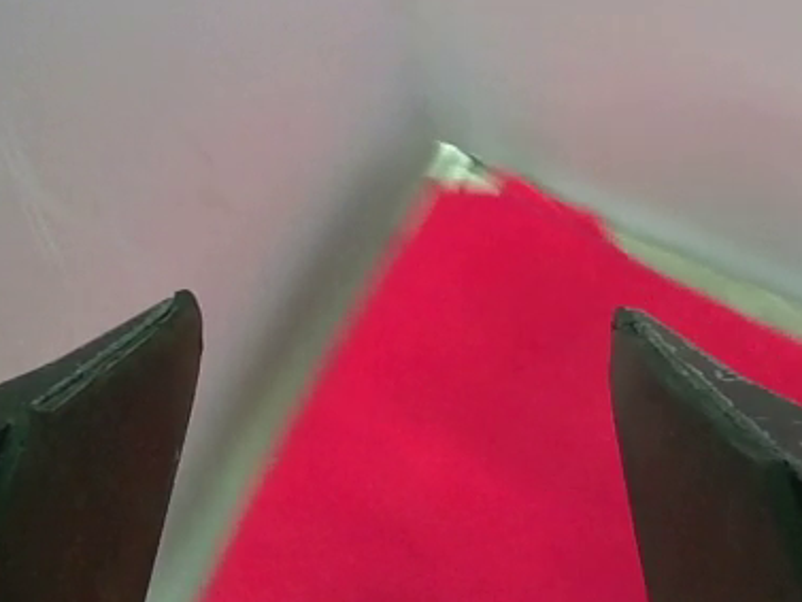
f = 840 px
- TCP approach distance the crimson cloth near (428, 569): 19 millimetres
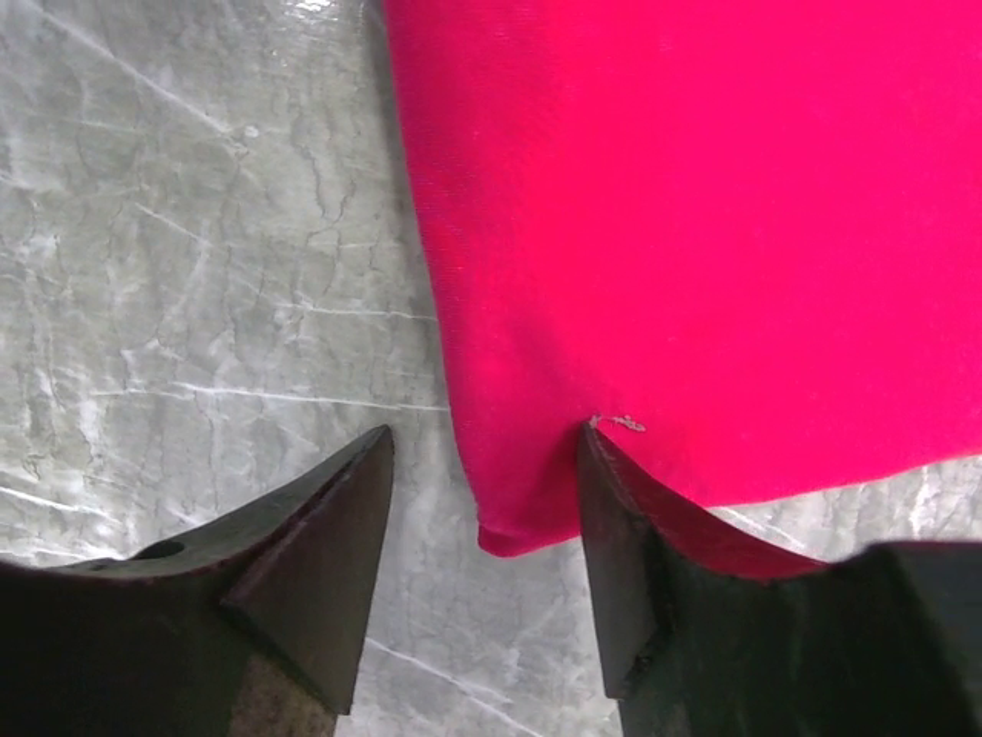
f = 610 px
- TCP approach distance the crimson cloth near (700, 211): 31 millimetres
